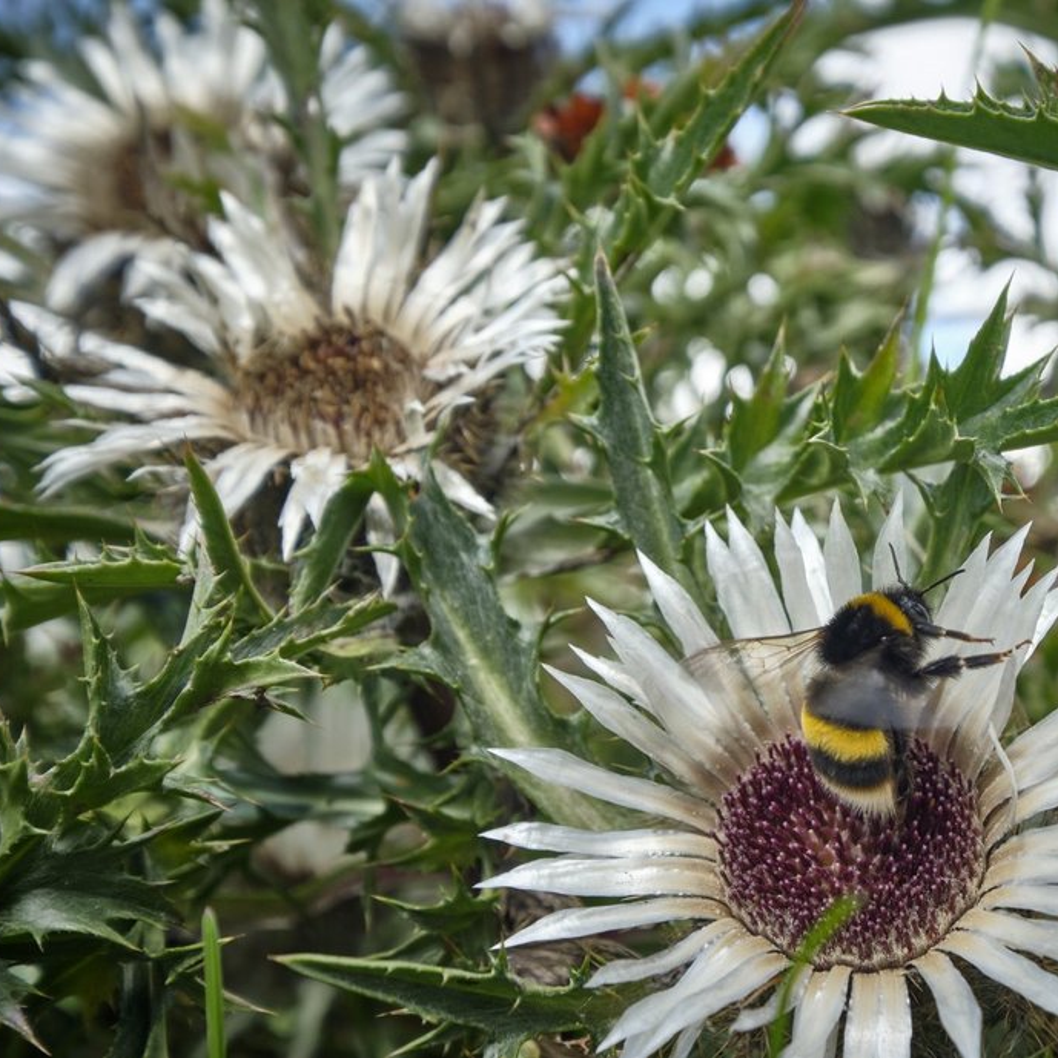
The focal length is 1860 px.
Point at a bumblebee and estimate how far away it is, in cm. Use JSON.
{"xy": [853, 688], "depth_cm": 16.7}
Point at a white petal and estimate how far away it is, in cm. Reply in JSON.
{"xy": [613, 876], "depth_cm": 16.6}
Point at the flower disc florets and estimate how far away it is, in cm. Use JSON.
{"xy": [849, 857], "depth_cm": 17.1}
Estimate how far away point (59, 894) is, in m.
0.18
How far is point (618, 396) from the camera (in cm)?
18.9
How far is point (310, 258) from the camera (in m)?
0.24
